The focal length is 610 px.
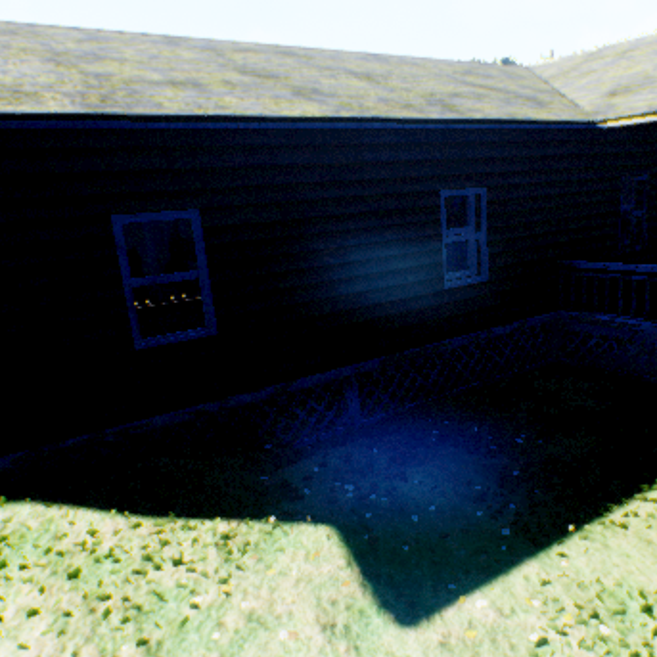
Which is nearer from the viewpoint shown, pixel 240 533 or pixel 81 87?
pixel 240 533

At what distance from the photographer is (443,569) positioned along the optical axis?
5.61 meters

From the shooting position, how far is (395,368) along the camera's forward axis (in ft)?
32.8

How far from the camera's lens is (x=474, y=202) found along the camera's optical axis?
13.2 metres

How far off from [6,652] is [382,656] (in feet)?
9.71

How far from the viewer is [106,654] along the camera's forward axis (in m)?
4.94

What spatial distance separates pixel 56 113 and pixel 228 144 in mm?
2519

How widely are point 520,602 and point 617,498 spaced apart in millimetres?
2172

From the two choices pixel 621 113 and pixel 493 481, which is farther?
pixel 621 113

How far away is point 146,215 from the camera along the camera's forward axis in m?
7.60

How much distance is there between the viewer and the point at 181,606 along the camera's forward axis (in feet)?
17.7

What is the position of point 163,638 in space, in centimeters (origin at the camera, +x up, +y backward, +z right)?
(-253, -505, -131)

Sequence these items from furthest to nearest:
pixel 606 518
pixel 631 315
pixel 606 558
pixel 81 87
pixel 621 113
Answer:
pixel 631 315, pixel 621 113, pixel 81 87, pixel 606 518, pixel 606 558

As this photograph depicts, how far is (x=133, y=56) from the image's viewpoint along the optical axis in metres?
9.51

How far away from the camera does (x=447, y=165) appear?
32.4 feet

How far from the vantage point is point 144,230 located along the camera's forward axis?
57.5 feet

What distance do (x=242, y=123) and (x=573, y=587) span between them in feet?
18.7

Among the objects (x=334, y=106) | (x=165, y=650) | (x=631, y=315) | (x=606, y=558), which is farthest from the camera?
(x=631, y=315)

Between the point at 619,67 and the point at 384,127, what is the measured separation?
7.76m

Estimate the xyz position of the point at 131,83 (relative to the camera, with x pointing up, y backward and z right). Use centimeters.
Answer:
(282, -754, -222)

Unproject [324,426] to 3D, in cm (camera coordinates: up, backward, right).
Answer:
(-151, -939, -1)

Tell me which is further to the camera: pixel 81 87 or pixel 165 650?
pixel 81 87

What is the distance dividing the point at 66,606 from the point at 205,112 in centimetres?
486
